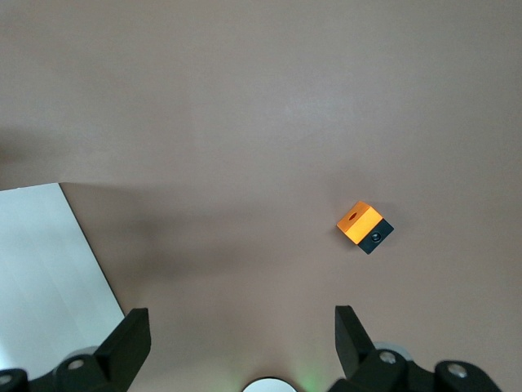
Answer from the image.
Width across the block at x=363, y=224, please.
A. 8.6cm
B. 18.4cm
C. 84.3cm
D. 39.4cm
A. 8.6cm
